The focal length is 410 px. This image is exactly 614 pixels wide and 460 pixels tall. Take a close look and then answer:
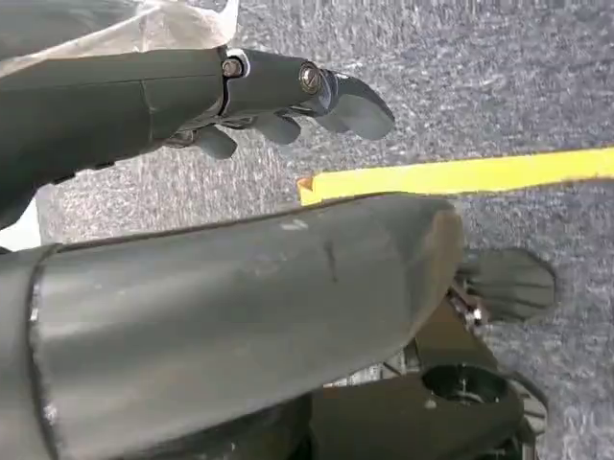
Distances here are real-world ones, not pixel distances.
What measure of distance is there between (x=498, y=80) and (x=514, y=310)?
30.2cm

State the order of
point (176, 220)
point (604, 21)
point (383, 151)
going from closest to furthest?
point (604, 21) < point (383, 151) < point (176, 220)

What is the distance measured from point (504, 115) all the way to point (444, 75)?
0.097m

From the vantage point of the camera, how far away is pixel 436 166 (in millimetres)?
600

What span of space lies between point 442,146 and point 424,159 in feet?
0.102

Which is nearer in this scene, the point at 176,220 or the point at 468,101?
the point at 468,101

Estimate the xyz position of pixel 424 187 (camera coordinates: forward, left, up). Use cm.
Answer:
(61.5, -17.0, 6.2)

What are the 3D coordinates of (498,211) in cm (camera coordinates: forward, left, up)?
(56.5, -25.3, 2.5)

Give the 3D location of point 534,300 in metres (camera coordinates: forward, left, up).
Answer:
(0.549, -0.293, -0.091)

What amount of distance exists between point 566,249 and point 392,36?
37.0cm

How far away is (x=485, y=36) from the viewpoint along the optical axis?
54.2 cm

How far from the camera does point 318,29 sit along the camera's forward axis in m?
0.664

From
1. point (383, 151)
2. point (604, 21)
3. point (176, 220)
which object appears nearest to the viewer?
point (604, 21)

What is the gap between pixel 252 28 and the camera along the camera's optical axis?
2.368ft

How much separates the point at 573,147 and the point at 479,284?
203 mm

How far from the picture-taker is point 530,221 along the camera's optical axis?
0.547m

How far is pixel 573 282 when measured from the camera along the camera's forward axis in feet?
1.745

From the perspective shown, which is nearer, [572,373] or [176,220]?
[572,373]

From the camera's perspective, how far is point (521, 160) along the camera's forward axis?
0.543m

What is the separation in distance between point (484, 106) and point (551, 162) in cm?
10.9

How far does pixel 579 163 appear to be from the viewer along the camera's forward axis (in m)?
0.509

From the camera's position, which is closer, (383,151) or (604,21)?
(604,21)

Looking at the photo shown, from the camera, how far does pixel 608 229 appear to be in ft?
1.657
